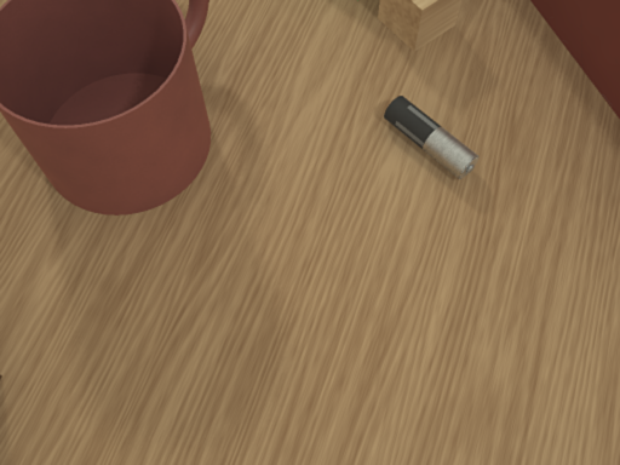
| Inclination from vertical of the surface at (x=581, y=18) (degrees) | 0 |
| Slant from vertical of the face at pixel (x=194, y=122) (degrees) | 0 |
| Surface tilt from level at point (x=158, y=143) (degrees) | 90 |
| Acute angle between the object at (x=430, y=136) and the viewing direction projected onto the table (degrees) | 42 |
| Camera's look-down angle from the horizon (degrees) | 64 |
